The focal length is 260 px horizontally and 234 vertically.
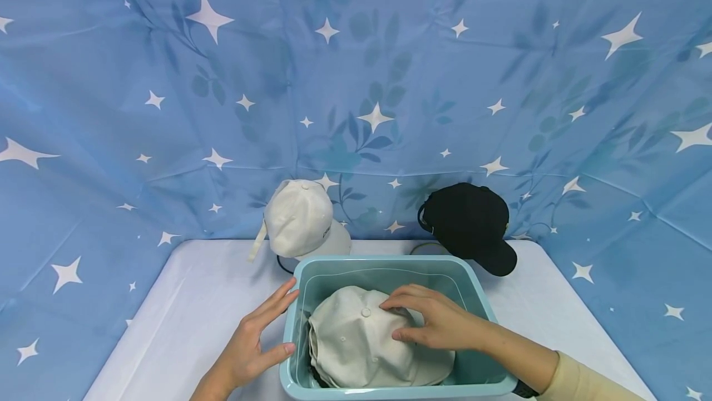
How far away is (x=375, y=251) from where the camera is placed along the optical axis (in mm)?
717

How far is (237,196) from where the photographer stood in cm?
63.6

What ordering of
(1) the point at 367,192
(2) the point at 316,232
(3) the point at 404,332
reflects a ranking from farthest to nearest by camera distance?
1. (1) the point at 367,192
2. (2) the point at 316,232
3. (3) the point at 404,332

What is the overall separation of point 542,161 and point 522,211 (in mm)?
193

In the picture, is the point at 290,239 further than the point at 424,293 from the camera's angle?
Yes

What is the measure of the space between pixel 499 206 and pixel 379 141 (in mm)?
280

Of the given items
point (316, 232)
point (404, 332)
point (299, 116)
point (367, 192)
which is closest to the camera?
point (404, 332)

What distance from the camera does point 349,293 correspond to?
0.446 meters

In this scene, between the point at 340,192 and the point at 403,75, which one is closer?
the point at 403,75

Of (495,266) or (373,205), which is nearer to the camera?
(495,266)

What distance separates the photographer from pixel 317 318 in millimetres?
460

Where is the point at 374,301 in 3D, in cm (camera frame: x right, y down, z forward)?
(3.9, 18.7, 43.6)

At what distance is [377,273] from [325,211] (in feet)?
0.594

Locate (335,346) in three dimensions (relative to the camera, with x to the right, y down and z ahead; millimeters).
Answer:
(-26, 258, 416)

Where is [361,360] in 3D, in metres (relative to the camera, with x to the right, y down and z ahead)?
(0.016, 0.274, 0.403)

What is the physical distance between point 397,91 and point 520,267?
1.917 feet

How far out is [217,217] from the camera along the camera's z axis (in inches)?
26.29

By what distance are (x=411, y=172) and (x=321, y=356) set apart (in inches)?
16.50

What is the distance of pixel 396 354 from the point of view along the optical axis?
39.1 cm

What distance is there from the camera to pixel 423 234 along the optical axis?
0.761 metres

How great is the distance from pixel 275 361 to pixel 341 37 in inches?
19.80

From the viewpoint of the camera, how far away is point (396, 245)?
0.745 m

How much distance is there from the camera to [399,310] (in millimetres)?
451
